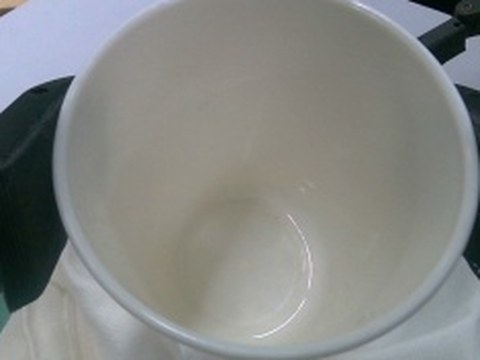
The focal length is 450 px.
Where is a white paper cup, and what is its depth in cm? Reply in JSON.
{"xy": [268, 168], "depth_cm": 14.9}
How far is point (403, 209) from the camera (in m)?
0.101
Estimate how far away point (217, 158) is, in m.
0.144
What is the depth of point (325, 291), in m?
0.126
